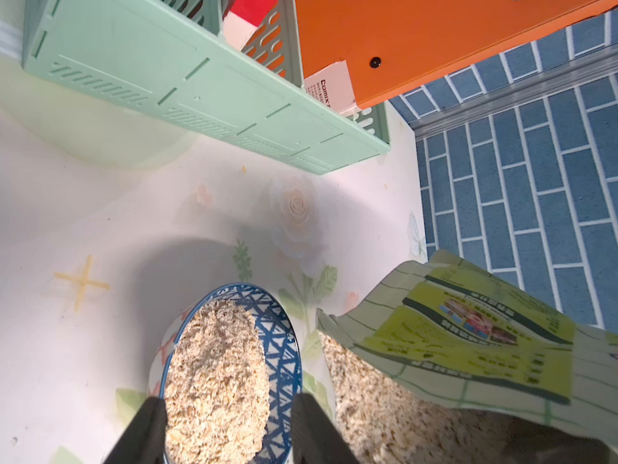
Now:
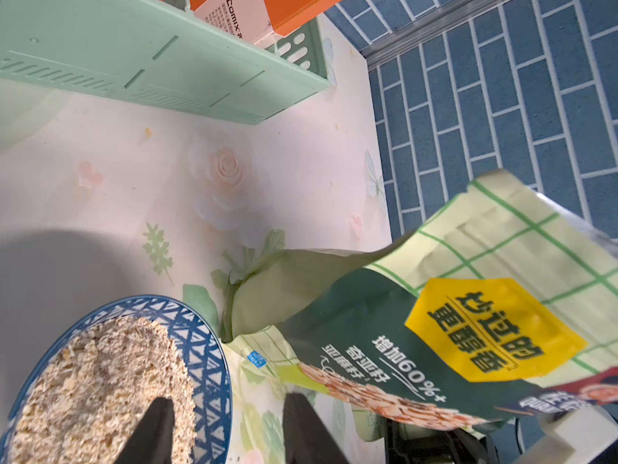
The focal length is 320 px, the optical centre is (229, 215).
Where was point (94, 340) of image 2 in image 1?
[213, 311]
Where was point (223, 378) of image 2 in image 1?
[295, 370]
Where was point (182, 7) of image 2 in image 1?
[299, 85]
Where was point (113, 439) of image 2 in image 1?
[229, 381]
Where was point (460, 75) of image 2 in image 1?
[505, 155]
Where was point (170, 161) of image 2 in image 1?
[257, 194]
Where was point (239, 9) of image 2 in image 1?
[330, 88]
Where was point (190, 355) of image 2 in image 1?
[269, 345]
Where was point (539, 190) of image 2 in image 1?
[586, 269]
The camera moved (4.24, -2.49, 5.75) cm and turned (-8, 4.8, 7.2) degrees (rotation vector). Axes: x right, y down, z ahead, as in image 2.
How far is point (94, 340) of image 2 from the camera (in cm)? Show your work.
Same point in image 1: (213, 311)
Lens distortion: small, but non-square pixels can throw off triangulation
Depth ≈ 15.5 cm
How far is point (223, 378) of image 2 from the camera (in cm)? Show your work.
Same point in image 1: (295, 370)
Lens distortion: small, but non-square pixels can throw off triangulation
Depth ≈ 19.0 cm
